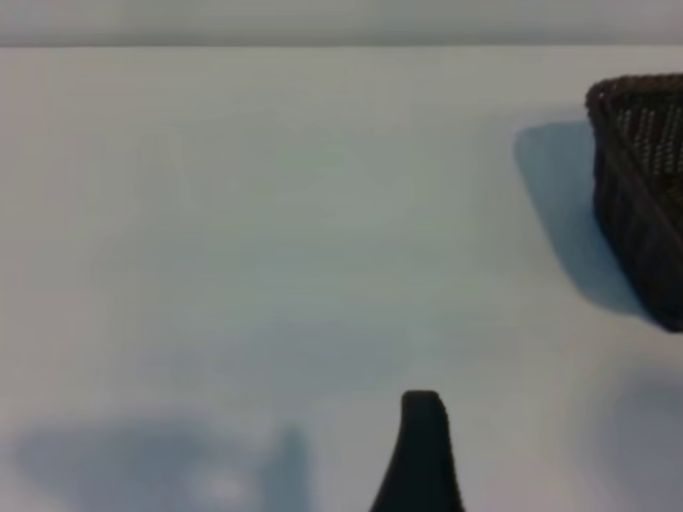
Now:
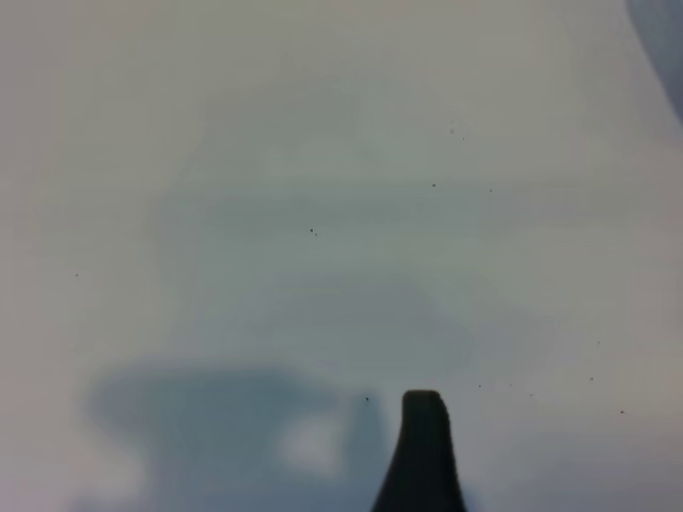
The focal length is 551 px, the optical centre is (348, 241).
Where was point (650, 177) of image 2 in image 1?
[522, 310]
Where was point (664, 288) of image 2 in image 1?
[531, 415]
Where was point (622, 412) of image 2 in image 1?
out of view
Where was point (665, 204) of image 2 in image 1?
[534, 335]
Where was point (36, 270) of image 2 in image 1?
out of view
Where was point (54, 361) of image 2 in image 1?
out of view
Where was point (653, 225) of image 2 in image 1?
[523, 356]
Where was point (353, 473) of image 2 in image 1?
out of view
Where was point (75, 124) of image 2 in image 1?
out of view
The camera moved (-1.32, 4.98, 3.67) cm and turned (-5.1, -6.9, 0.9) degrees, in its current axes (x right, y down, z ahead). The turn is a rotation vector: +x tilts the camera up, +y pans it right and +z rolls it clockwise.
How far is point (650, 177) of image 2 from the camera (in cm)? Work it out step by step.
Same point in image 1: (522, 310)
Lens distortion: small
With the camera's turn undone = (522, 310) rotated by (5.1, 6.9, -0.9) degrees = (597, 259)
Shift in y = 259 − 177 = 82 px
Pixels from centre = 259 − 241 = 18 px
Depth = (focal length × move down − pixels from centre × move ahead) / shift = (551 × 4.98 − 18 × 3.67) / 82 = (2743.98 − 66.06) / 82 = 2677.92 / 82 = 32.7 cm
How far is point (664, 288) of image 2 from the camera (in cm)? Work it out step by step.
Same point in image 1: (531, 415)
Lens distortion: small
With the camera's turn undone = (531, 415) rotated by (5.1, 6.9, -0.9) degrees = (605, 366)
Shift in y = 366 − 288 = 78 px
Pixels from centre = 366 − 241 = 125 px
Depth = (focal length × move down − pixels from centre × move ahead) / shift = (551 × 4.98 − 125 × 3.67) / 78 = (2743.98 − 458.75) / 78 = 2285.23 / 78 = 29.3 cm
